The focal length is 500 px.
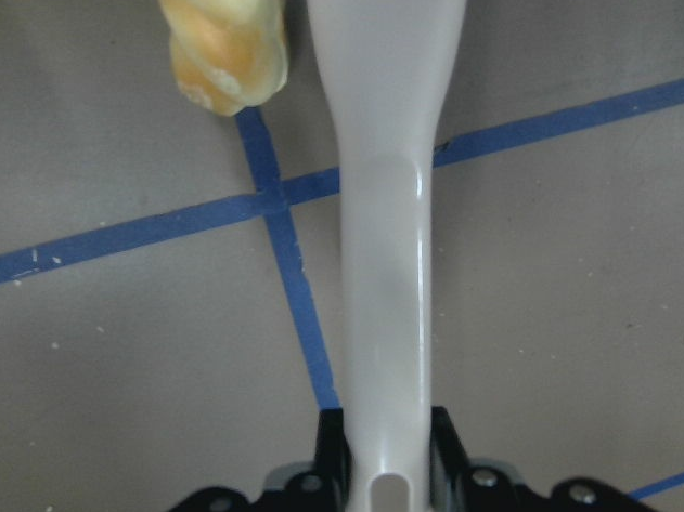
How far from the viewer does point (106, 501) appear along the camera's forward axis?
0.721ft

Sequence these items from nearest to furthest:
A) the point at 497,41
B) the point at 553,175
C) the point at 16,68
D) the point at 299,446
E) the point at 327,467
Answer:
the point at 327,467 < the point at 16,68 < the point at 497,41 < the point at 553,175 < the point at 299,446

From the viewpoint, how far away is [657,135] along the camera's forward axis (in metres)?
0.207

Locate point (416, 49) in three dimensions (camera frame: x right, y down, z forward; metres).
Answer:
(0.020, -0.054, 0.132)

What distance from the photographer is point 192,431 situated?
215 mm

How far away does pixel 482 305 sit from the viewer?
0.222 metres

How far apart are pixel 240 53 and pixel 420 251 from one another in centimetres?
7.1

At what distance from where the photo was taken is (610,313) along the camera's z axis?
23.9 cm

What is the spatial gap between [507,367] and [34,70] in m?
0.221

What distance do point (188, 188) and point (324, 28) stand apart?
0.243ft

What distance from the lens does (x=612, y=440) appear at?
10.89 inches

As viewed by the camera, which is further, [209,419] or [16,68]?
[209,419]

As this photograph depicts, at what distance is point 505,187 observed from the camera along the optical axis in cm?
20.1

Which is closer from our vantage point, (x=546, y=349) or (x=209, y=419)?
(x=209, y=419)

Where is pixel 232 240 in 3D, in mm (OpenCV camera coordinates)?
(-40, -6, 185)

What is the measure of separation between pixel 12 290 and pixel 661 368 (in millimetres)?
300

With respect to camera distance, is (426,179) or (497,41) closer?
(426,179)

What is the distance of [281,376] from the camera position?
0.213 m

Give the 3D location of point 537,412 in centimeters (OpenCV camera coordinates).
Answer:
(9.9, 8.0, 25.5)

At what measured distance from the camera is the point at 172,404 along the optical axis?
0.207 m

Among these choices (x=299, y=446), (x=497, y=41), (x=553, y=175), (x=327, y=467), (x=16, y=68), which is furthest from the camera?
(x=299, y=446)

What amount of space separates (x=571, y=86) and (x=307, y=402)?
16.8 centimetres
